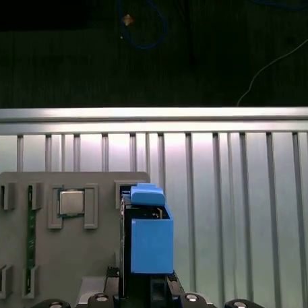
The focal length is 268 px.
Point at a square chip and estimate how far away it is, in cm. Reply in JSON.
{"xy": [71, 201], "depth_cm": 35.3}
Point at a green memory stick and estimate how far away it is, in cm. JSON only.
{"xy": [31, 223], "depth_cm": 34.1}
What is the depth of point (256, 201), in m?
0.38
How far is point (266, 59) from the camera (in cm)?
125.9
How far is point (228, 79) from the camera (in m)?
1.24
